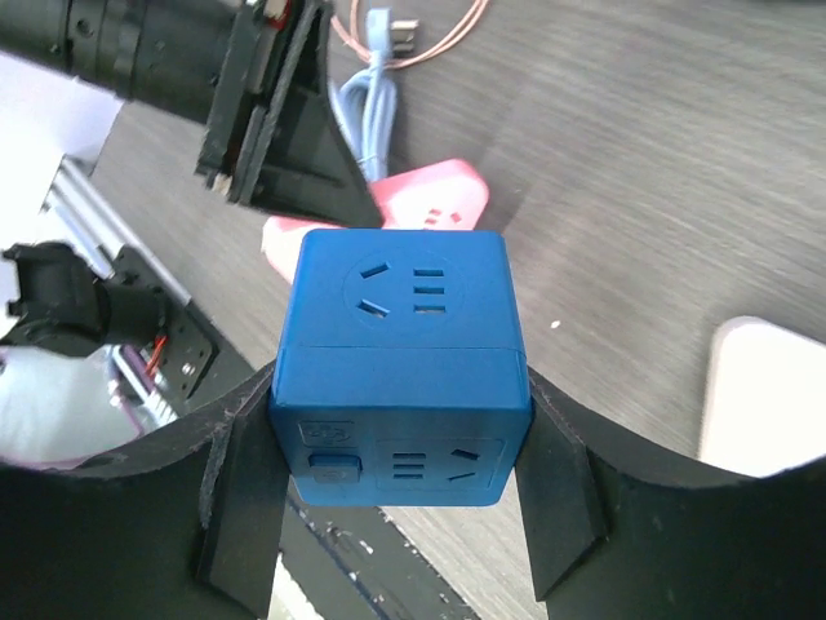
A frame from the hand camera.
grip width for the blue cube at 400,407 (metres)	0.056
